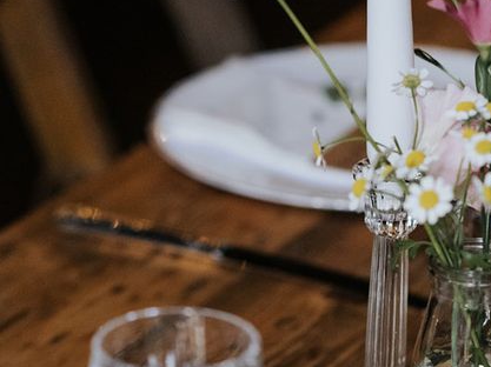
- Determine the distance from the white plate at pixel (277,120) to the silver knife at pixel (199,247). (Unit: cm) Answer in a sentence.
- The direct distance between the white plate at pixel (277,120) and the silver knife at pixel (199,247) works out to 18.9 centimetres.
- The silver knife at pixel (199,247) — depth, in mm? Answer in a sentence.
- The z-distance from the camera to the silver knife at pixel (199,247) is 1299 millimetres.
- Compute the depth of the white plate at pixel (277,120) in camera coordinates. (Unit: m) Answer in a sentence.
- The depth of the white plate at pixel (277,120) is 1.460 metres.
